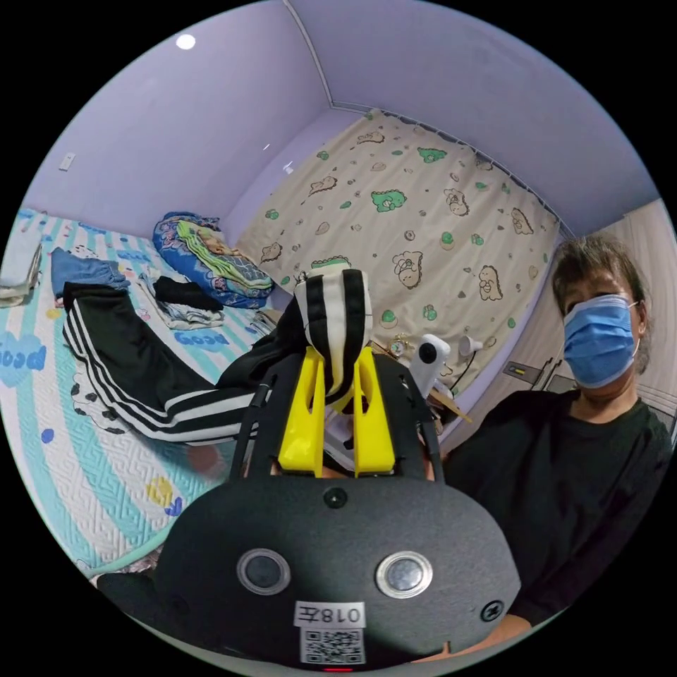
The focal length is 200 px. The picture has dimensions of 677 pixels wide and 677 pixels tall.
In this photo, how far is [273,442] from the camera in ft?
0.218

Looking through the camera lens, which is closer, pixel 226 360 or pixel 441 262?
pixel 226 360

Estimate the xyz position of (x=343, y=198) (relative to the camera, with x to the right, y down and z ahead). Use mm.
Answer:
(24, -1169, 1339)

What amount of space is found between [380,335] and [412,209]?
1.026 metres

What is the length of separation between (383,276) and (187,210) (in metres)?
1.864

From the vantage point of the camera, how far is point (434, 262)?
129.9 centimetres

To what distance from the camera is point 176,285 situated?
72.2cm

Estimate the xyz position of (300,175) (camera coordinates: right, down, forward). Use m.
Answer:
(-0.359, -1.521, 1.377)

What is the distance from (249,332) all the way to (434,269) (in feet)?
4.370

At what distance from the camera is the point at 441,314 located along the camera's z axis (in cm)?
133.7

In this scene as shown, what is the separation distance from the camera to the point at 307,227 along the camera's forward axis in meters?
1.407

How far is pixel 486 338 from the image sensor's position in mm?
1314

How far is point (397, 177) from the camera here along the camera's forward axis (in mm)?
1259

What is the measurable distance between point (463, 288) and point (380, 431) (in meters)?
1.579

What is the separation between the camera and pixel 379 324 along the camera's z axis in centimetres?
142.5

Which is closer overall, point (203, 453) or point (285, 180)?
point (203, 453)

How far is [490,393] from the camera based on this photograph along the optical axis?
137.6 centimetres

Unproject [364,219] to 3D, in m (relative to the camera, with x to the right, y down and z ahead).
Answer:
(0.180, -0.954, 1.338)

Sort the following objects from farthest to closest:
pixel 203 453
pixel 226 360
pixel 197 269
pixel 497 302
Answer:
pixel 497 302 → pixel 197 269 → pixel 226 360 → pixel 203 453

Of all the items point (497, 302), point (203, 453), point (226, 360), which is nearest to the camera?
point (203, 453)

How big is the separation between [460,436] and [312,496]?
1.816 m

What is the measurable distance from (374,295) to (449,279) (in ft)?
1.910
